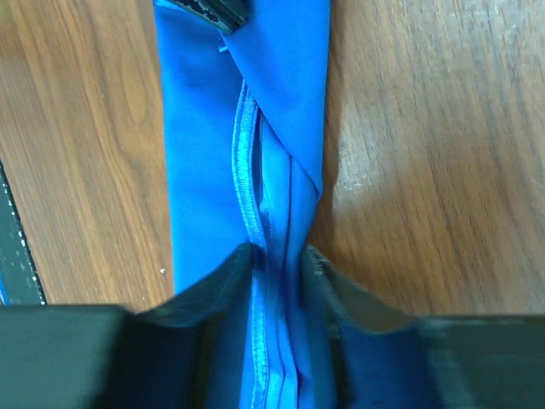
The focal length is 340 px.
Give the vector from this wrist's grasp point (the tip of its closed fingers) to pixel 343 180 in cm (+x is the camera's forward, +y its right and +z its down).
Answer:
(-1.2, 2.8, -3.0)

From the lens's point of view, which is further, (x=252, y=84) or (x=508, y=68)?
(x=252, y=84)

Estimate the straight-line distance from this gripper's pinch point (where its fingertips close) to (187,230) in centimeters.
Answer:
4.7

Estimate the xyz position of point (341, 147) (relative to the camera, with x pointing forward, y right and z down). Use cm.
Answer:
(13.5, 2.5, -2.5)

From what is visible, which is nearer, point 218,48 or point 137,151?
point 218,48

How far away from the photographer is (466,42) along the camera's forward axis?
10.8 centimetres

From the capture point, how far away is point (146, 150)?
188 mm

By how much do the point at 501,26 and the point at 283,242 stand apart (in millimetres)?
102

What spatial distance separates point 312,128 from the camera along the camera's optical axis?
0.127m

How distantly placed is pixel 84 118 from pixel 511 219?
0.761 feet

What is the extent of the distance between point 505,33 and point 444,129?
0.032 metres

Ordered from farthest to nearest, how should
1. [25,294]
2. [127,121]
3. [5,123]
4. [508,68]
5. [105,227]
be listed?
[25,294]
[5,123]
[105,227]
[127,121]
[508,68]

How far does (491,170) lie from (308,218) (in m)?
0.066

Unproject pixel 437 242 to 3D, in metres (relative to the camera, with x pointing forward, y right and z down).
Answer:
(0.124, 0.059, 0.012)

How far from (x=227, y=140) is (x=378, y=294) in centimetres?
9.3

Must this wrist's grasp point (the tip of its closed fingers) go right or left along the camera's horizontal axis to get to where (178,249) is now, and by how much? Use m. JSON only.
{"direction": "left", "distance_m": 0.050}

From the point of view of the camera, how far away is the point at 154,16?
167 millimetres

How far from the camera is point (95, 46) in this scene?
19.2cm

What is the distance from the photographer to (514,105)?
4.14 inches

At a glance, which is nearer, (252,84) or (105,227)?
(252,84)

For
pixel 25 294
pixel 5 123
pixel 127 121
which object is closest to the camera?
pixel 127 121

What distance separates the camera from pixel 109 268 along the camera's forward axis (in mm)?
229

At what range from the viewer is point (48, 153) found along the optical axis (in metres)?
0.237

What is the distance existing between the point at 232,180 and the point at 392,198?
0.068 m

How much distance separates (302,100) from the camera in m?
0.126

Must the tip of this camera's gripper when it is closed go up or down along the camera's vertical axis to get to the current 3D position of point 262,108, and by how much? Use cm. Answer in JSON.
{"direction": "up", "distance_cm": 5.7}

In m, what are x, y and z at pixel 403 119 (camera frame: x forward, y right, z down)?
(0.122, 0.045, -0.033)
